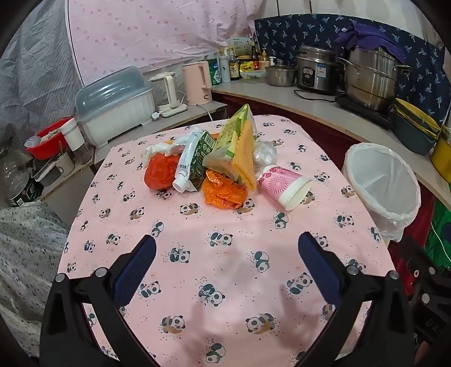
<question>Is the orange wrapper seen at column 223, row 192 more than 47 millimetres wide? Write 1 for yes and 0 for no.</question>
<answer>1</answer>
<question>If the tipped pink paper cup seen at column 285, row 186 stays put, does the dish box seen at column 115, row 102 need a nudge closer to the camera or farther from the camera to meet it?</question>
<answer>Closer</answer>
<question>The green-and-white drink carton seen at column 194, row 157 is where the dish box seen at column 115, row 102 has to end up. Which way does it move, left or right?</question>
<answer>Right</answer>
